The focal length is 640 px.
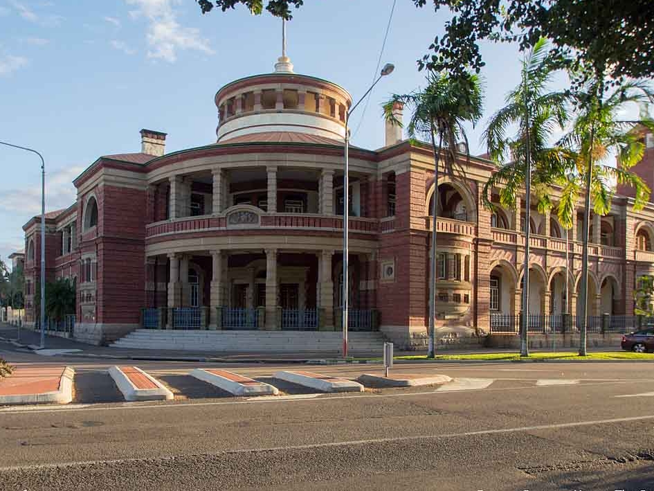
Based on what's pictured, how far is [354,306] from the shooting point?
33.5m

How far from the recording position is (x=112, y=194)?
3486 cm

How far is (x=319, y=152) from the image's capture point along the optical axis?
103 feet

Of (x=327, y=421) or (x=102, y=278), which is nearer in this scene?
(x=327, y=421)

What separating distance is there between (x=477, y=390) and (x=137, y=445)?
8.03 m

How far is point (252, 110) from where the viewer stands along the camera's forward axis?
124ft

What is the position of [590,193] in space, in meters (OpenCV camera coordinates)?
(12.68, -2.50, 30.28)

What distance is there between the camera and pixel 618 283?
4396cm

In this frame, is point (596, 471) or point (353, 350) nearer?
point (596, 471)

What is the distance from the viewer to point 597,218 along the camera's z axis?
42690 mm

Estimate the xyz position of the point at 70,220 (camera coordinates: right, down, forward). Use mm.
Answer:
(-19292, -1885, 48828)

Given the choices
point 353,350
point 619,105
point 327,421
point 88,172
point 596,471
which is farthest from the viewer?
point 88,172

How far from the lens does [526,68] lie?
25.3 m

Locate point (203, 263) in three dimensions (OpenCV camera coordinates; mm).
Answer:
(-7308, 1066, 38225)

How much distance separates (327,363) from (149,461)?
16.6 meters

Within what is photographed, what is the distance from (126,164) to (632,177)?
82.6ft

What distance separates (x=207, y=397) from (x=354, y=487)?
651 cm

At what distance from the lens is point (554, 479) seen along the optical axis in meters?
6.52

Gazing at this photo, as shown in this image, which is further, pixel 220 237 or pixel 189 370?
pixel 220 237

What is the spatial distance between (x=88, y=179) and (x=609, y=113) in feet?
92.4

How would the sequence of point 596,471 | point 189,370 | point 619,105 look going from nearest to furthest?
point 596,471
point 189,370
point 619,105

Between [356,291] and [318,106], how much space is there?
1163 cm

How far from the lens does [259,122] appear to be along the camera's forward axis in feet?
121
